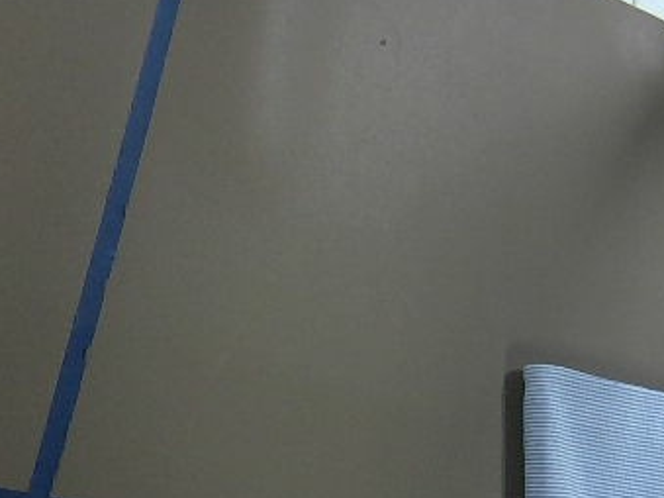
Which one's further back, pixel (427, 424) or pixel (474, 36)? pixel (474, 36)
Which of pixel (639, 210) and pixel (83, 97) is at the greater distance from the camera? pixel (639, 210)
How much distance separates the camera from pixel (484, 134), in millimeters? about 549 mm
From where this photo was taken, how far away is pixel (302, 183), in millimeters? about 481 mm
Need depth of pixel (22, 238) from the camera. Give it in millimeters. about 407 mm
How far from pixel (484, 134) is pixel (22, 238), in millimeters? about 275 mm
